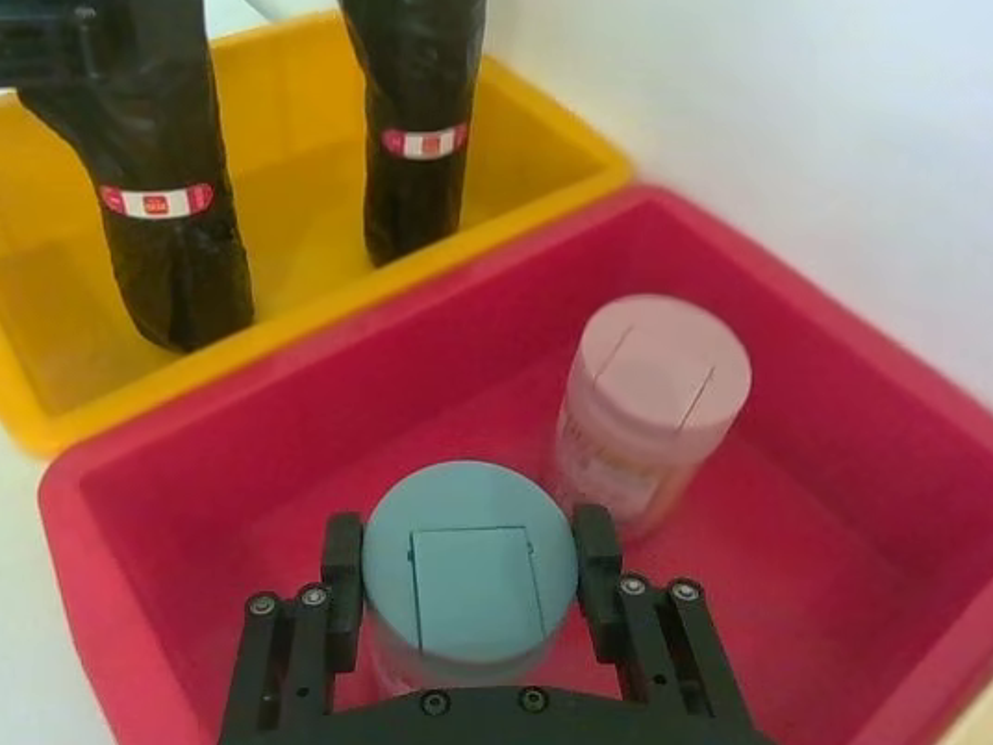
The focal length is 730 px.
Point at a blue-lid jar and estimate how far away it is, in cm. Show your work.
Position in the image: (465, 551)
Opposite edges: (362, 563), (577, 563)
Span in pixels = 577 − 362 = 215 px
Physical span ≈ 4.6 cm
Distance from the camera = focal length × physical span ÷ span in pixels = 730 × 4.6 ÷ 215 = 15.6 cm
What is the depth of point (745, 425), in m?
0.28
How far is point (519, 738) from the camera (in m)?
0.10
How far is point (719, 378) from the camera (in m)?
0.20
